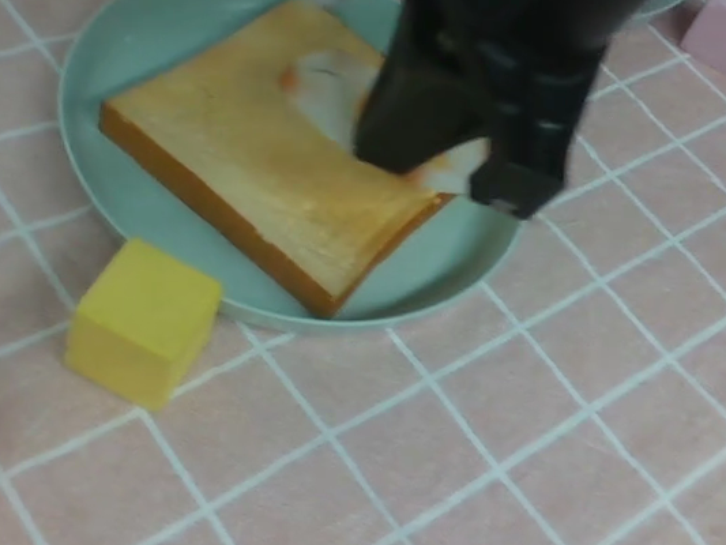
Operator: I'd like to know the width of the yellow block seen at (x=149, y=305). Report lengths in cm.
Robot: 4.1cm
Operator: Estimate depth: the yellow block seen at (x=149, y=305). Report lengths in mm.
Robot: 401mm
